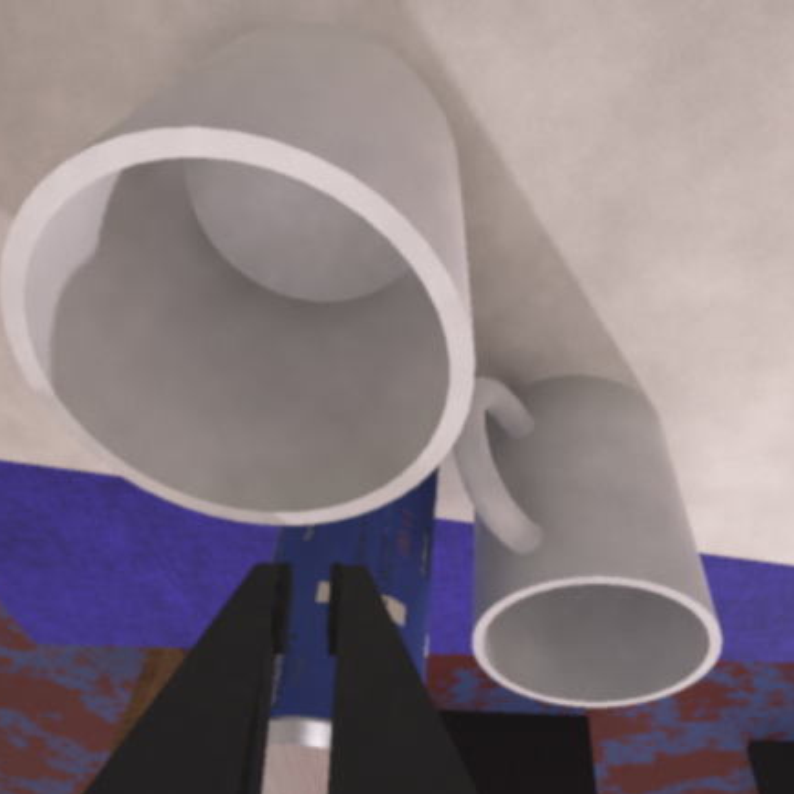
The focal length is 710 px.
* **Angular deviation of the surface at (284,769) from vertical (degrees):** 90
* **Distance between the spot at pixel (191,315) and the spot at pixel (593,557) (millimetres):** 134
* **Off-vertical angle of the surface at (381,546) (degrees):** 0
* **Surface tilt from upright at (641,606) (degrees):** 0
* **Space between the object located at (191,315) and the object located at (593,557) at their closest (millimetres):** 18
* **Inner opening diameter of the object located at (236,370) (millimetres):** 89
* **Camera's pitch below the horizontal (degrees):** 50
